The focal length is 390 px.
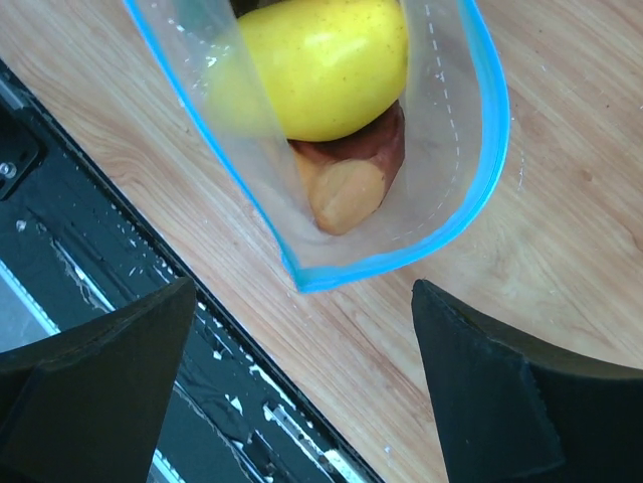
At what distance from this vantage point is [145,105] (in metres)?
0.338

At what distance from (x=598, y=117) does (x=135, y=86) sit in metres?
0.367

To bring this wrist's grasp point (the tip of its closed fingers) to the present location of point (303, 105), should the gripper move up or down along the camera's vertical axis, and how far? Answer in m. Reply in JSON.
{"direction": "up", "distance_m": 0.076}

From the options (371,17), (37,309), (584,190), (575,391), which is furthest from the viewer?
(37,309)

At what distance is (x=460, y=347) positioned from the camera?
10.1cm

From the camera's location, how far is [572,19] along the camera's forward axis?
274 mm

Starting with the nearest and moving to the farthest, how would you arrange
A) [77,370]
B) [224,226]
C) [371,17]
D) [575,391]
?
[575,391], [77,370], [371,17], [224,226]

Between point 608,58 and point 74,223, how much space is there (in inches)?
17.44

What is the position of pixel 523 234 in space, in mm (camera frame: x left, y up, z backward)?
(-147, 3, -279)

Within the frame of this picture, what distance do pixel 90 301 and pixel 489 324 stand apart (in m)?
0.346

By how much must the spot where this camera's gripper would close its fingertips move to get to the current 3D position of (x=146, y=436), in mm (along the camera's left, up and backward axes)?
(42, -36, 39)

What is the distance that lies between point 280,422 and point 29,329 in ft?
0.811

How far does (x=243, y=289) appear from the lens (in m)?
0.318

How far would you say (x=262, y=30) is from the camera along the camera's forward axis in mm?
162

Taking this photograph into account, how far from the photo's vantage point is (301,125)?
0.172 meters

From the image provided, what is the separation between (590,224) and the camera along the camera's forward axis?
0.270 metres

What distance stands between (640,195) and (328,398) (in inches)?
10.47

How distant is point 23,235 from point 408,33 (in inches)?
14.75

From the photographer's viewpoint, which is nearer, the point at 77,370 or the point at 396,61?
the point at 77,370

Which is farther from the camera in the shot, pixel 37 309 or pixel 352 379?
pixel 37 309

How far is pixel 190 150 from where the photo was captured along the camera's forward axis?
329mm

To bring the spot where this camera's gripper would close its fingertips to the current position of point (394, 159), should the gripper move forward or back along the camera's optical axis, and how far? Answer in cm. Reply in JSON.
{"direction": "forward", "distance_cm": 3.0}

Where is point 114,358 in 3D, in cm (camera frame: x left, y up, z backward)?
(4.8, -2.8, -9.2)

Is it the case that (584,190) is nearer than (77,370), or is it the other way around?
(77,370)

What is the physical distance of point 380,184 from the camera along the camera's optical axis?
0.176 meters

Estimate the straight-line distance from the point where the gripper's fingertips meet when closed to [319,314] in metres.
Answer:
0.162

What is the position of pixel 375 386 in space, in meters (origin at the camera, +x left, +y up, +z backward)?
(-0.043, -0.113, -0.297)
